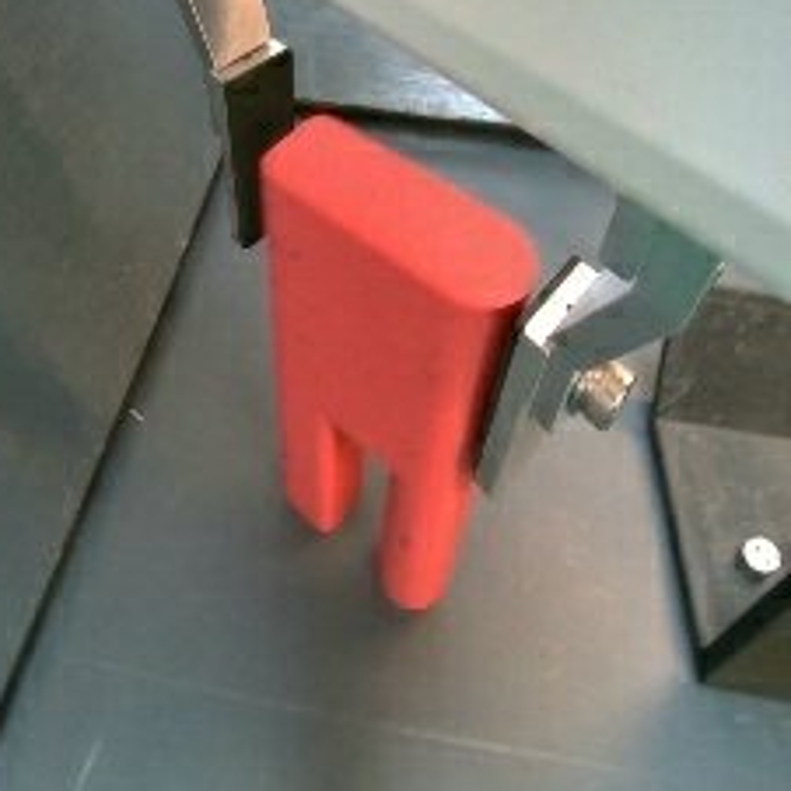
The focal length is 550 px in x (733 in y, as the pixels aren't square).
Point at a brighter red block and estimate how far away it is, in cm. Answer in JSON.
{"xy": [397, 295], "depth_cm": 11.4}
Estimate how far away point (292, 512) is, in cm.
19.9
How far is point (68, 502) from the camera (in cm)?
18.6
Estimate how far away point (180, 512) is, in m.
0.20
